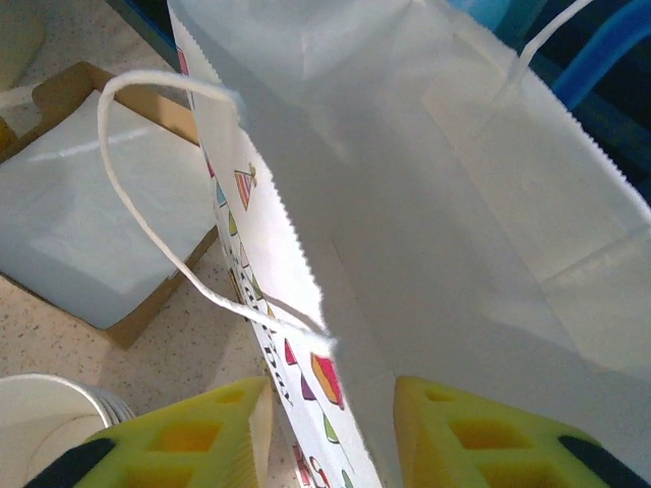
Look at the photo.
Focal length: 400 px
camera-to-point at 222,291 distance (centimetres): 37.1
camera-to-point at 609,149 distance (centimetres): 22.1
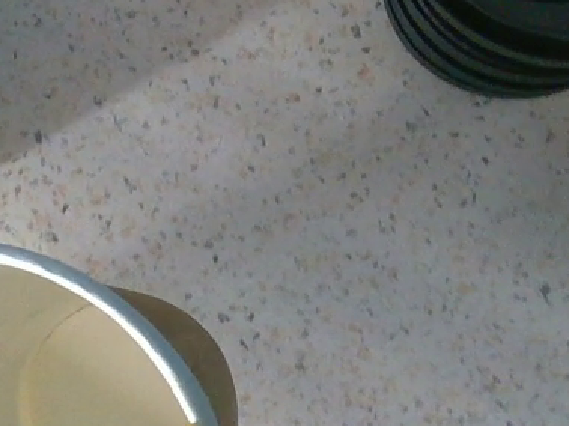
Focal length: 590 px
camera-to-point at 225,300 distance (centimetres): 20.9
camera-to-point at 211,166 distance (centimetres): 21.5
